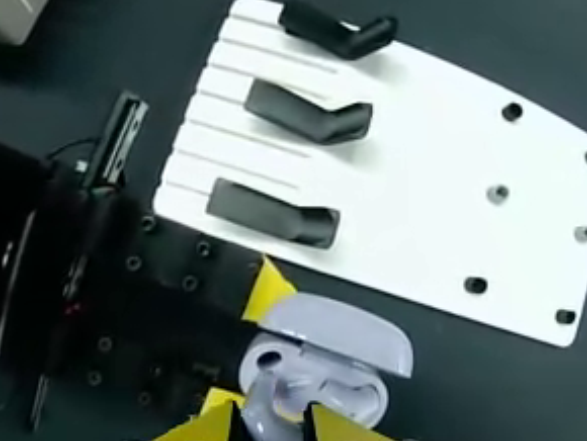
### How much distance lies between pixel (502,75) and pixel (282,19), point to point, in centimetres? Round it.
17 centimetres

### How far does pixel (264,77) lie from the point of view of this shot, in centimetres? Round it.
26 centimetres

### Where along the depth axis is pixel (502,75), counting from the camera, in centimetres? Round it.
28 centimetres

